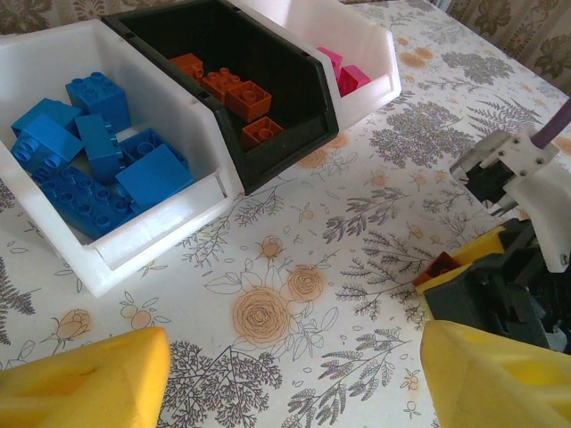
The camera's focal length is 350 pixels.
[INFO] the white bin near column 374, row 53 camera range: 0.38 m
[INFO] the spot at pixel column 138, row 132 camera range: 0.31 m
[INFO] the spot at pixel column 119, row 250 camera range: 0.21 m
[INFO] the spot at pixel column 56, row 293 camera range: 0.22 m
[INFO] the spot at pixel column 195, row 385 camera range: 0.21 m
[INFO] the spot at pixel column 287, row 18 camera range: 0.43 m
